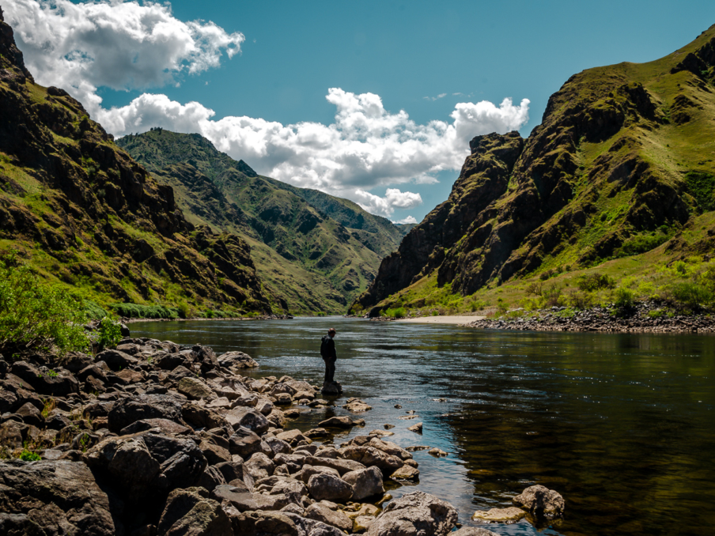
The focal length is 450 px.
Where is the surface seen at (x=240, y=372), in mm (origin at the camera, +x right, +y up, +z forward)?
(-9468, -8494, 36460)

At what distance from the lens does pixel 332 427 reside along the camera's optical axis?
19.9 m

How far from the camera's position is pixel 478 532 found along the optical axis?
9.46m

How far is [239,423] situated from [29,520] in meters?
10.6

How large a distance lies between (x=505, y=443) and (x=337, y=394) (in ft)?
41.5

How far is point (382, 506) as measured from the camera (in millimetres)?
11907

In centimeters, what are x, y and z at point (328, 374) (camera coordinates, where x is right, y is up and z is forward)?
(-180, -669, 2831)

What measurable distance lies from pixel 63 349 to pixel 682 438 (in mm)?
26189

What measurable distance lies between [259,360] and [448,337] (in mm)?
40786

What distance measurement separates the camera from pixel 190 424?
1517 centimetres

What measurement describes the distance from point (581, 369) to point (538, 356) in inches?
409

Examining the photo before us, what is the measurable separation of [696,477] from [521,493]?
5.70 metres

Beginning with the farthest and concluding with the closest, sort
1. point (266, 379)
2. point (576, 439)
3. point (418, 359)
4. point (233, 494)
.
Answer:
point (418, 359)
point (266, 379)
point (576, 439)
point (233, 494)

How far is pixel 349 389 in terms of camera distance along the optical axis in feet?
97.5

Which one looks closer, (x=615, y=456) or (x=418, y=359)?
(x=615, y=456)

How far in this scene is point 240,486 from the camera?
10877 millimetres

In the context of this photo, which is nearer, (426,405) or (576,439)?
(576,439)

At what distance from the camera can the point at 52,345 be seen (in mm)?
21060

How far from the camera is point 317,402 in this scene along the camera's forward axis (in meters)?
25.3

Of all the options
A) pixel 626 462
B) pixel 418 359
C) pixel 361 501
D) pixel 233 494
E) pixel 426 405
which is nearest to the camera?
pixel 233 494

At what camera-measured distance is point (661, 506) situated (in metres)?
11.4

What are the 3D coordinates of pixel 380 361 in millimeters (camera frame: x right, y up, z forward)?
(2295, -9249, 44364)

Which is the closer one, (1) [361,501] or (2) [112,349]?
(1) [361,501]
